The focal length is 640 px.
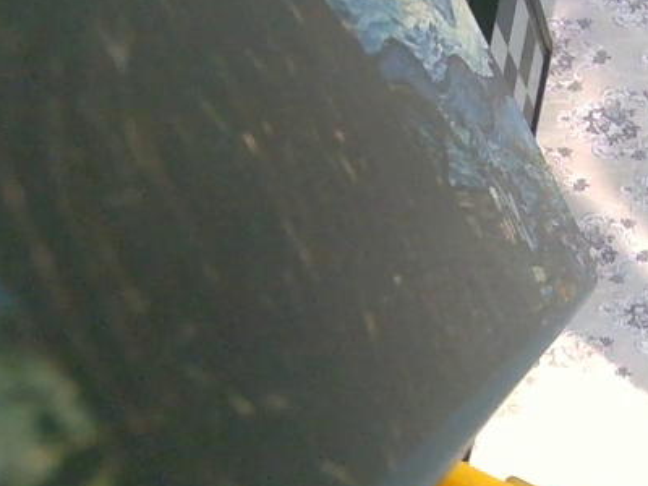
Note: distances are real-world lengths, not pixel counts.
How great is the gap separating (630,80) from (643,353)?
0.774 feet

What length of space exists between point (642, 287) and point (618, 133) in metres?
0.134

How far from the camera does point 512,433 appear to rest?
24.29 inches

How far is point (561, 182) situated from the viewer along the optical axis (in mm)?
568

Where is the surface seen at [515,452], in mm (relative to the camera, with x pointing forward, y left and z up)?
(617, -188, -206)

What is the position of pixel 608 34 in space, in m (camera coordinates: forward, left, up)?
(0.536, -0.241, 0.176)

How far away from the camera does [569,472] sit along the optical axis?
593 millimetres

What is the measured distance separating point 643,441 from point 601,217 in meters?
0.203

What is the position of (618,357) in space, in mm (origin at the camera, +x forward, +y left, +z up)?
(562, -263, -102)

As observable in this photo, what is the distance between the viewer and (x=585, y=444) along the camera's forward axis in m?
0.584

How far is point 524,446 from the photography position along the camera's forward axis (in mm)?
613

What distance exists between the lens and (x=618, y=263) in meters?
0.553

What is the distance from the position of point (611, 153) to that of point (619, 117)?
3.0 cm

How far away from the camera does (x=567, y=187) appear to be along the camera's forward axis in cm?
56.5

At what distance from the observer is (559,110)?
0.563 metres

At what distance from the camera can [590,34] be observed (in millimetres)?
543
